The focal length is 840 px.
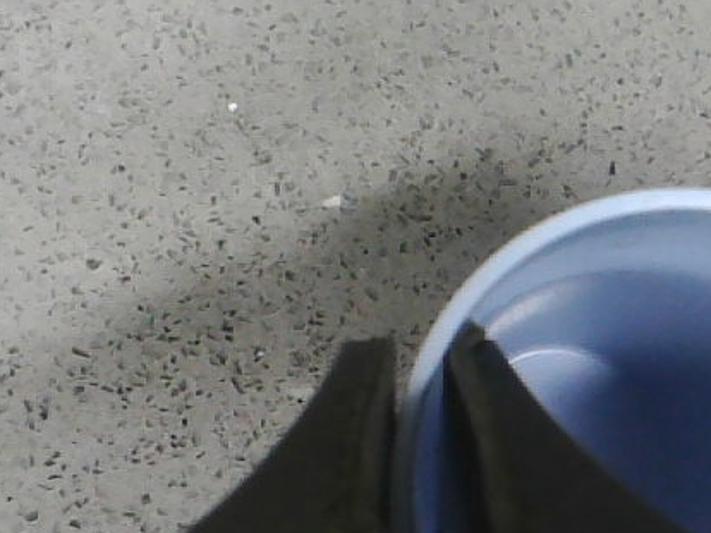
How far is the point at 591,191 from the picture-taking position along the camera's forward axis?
0.704 ft

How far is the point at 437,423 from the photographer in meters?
0.116

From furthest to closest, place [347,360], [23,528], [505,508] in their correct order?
1. [23,528]
2. [347,360]
3. [505,508]

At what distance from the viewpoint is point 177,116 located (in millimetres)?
220

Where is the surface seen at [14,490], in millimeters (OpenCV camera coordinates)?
(-79, 52, 209)

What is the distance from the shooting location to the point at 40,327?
0.214 metres

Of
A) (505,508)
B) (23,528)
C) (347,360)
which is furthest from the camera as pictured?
(23,528)

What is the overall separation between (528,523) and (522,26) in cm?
17.3

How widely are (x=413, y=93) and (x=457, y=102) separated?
0.039 ft

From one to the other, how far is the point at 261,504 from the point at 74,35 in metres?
0.177

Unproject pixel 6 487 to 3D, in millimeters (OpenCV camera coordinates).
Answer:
(-81, 51, 210)

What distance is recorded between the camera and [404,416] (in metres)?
0.111

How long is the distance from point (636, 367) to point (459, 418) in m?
0.087

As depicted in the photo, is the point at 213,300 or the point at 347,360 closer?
the point at 347,360

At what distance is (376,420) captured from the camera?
10.2 centimetres

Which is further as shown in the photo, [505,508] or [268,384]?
[268,384]

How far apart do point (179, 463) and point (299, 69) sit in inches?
4.03

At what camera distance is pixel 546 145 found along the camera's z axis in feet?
0.710

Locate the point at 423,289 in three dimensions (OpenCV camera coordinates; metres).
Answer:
(0.017, 0.006, 0.213)

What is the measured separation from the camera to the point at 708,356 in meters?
0.158

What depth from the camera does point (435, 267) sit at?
213 millimetres

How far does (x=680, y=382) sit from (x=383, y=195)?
0.086 meters
